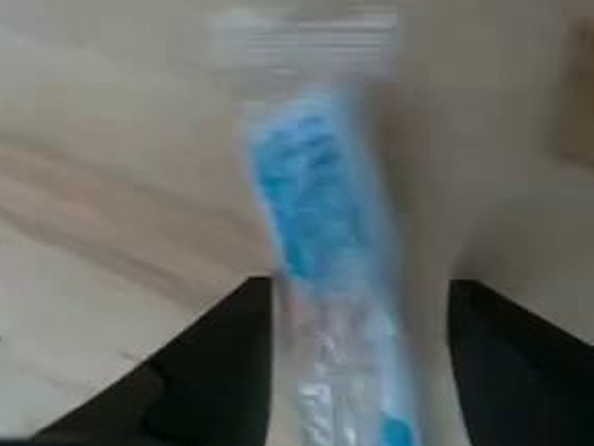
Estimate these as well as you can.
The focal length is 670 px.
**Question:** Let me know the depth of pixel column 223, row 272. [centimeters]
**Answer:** 13.1

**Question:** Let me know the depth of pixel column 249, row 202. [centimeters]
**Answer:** 11.9

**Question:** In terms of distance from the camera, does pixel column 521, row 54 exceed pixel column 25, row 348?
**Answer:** no

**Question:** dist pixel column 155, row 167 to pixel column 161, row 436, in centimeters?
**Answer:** 7.3

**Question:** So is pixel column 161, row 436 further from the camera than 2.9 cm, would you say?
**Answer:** yes

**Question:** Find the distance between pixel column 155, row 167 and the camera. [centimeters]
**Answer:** 12.4

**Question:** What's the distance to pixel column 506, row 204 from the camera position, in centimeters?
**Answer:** 9.9

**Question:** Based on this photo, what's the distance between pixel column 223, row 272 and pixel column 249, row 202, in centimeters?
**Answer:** 1.9

